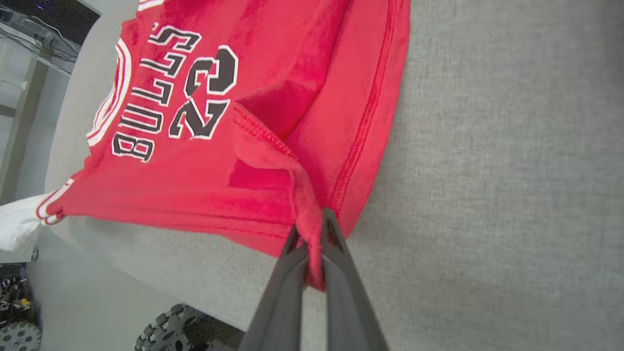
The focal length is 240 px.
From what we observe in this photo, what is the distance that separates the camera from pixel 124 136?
0.27 meters

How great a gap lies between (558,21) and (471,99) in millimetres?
67

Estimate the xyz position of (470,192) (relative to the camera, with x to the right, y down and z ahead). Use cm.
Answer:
(9.4, -0.1, 14.0)

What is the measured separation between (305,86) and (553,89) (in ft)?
0.50

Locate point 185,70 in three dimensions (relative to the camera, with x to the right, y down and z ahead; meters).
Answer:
(-0.132, -0.130, 0.249)

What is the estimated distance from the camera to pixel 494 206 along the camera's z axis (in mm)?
134

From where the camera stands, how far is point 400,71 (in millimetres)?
168

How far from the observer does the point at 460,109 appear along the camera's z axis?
0.15m

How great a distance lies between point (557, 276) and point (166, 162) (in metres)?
0.30

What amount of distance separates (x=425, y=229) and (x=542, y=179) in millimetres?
67

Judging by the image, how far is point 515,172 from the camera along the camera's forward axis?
0.433ft

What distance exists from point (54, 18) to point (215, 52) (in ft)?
5.54

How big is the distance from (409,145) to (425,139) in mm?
10

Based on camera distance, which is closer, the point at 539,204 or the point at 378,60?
the point at 539,204

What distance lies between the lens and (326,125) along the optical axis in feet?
0.58

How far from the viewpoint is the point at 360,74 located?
0.17 m

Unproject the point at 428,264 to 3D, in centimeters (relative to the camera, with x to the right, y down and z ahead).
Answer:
(7.1, 4.2, 14.5)

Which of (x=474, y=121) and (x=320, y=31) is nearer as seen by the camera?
(x=474, y=121)

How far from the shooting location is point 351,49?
0.18m

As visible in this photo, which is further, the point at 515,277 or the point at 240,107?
the point at 240,107

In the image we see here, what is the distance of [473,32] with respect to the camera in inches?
5.94
